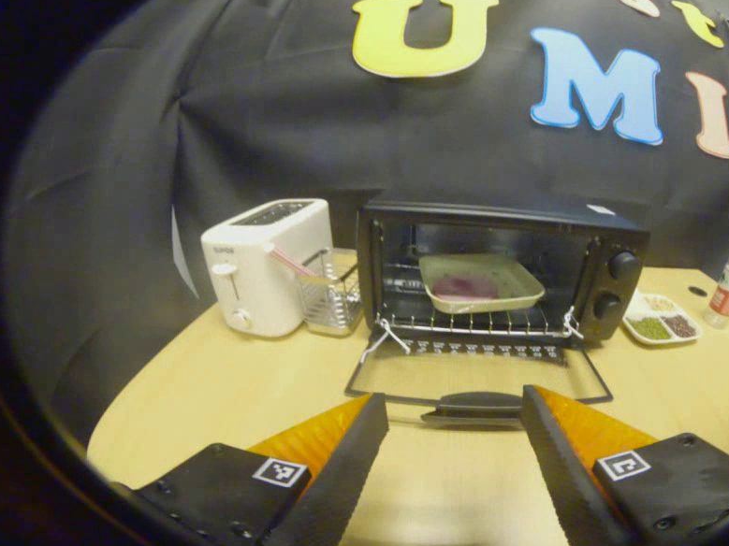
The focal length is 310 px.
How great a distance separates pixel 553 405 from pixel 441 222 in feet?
0.80

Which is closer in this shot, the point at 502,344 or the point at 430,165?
the point at 502,344

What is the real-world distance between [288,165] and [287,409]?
59.7 cm

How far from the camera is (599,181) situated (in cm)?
48.0

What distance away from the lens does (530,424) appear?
0.362ft

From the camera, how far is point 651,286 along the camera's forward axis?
42.1cm

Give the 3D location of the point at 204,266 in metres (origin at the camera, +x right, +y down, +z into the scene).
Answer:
(-0.527, -0.016, 0.874)

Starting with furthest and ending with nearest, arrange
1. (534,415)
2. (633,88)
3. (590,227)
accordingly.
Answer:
(633,88)
(590,227)
(534,415)

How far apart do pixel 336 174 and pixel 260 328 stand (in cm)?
42.0

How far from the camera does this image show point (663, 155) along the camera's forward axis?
0.38 meters

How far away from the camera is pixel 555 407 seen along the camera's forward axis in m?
0.10

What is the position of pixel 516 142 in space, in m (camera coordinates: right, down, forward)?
(0.303, -0.317, 0.515)

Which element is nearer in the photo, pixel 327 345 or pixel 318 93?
pixel 327 345

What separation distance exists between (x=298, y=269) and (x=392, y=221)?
5.94 inches

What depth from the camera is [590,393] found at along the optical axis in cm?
25.5

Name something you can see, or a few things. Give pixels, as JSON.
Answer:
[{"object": "electric oven", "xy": [500, 275]}]

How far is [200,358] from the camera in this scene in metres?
0.41

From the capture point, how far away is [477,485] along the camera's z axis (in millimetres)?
190
